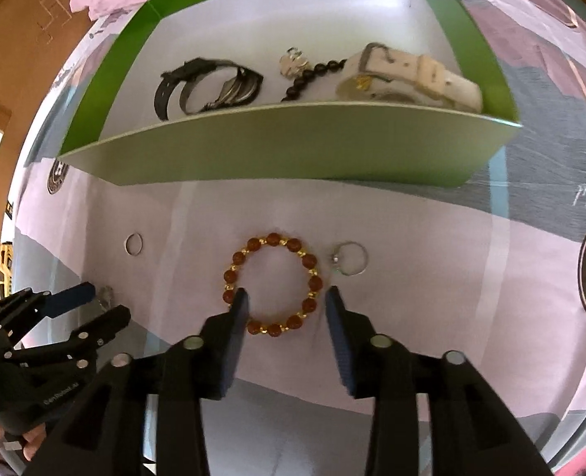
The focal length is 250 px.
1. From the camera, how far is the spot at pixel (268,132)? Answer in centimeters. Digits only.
10
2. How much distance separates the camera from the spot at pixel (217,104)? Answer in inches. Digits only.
6
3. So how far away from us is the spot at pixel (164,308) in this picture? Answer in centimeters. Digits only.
16
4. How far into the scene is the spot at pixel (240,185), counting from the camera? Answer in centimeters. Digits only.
16
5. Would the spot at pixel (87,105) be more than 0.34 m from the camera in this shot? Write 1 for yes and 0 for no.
0
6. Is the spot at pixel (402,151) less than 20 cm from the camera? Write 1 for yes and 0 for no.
1
